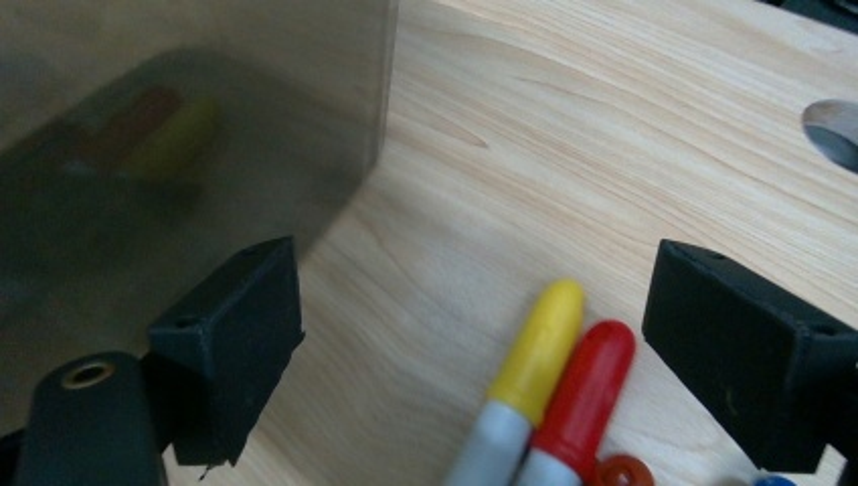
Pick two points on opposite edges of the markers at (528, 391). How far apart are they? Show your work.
True span ~ 1.6 cm
Endpoints: (496, 377), (548, 401)
Span in the image = sqrt((548 - 496)**2 + (401 - 377)**2) = 57 px
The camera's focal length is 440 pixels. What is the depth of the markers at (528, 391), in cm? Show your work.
Depth = focal length * true span / span in the image = 440 * 1.6 / 57 = 12.4 cm
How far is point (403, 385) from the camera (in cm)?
13.5
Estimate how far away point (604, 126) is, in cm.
19.6
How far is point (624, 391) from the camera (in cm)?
13.8
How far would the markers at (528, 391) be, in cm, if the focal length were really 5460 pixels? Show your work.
Depth = focal length * true span / span in the image = 5460 * 1.6 / 57 = 153.3 cm
